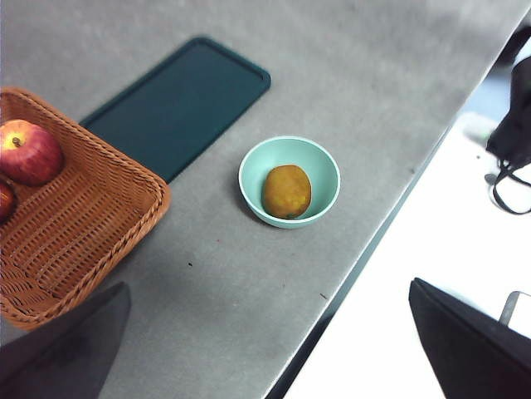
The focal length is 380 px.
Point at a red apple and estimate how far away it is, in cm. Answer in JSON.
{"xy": [30, 151], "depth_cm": 42.7}
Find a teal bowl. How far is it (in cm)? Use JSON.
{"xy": [284, 150], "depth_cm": 48.3}
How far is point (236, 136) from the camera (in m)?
0.542
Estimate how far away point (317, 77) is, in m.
0.609
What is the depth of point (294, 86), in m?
0.597
